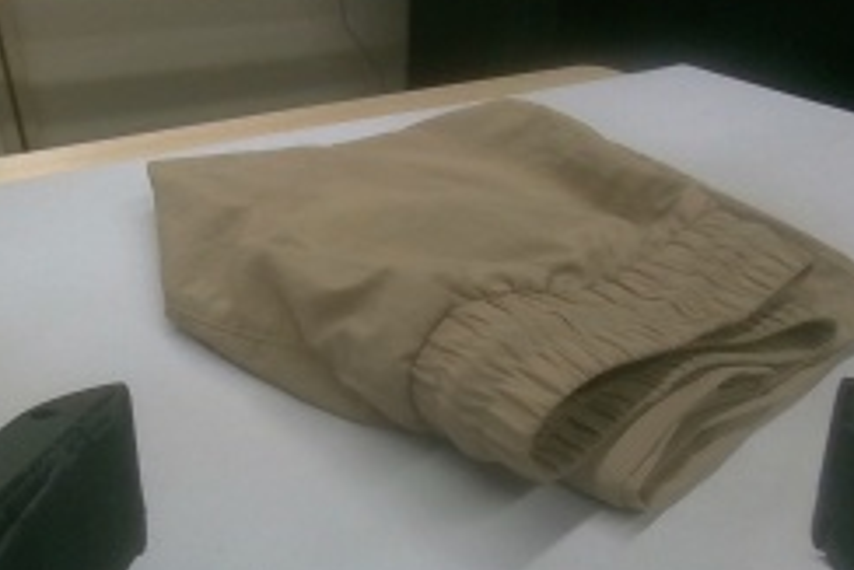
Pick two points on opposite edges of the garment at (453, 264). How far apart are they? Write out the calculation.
Real span ≈ 29.0 cm
Edge pixels: (156, 164), (806, 384)
Span in pixels = √((806 - 156)² + (384 - 164)²) = 686 px
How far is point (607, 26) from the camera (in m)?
1.448
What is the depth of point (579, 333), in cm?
23.0
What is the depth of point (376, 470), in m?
0.230
